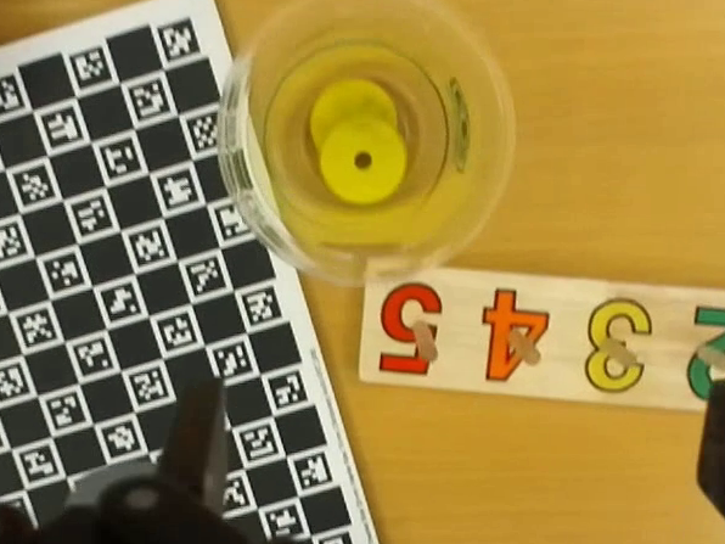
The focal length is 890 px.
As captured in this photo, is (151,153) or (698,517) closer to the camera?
(151,153)

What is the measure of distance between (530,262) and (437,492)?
0.116 metres

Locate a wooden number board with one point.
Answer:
(565, 386)

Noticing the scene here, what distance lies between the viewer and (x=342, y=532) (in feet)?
1.354

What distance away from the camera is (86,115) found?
15.03 inches

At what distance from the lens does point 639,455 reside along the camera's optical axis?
41.7 cm

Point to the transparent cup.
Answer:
(488, 136)

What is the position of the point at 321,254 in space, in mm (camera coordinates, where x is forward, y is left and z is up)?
(401, 19, 8)

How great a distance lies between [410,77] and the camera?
39.0cm

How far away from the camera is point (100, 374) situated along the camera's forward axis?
396mm

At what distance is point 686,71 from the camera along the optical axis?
1.283 feet

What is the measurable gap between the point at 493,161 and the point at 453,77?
40 mm

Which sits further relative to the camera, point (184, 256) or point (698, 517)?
point (698, 517)

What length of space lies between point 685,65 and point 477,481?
0.205 meters

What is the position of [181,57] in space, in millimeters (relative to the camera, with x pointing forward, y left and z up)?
(381, 78, 92)

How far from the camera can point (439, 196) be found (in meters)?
0.398

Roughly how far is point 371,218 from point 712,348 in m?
0.157

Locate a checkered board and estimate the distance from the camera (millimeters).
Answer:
(63, 270), 390 millimeters

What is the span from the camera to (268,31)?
0.388 metres
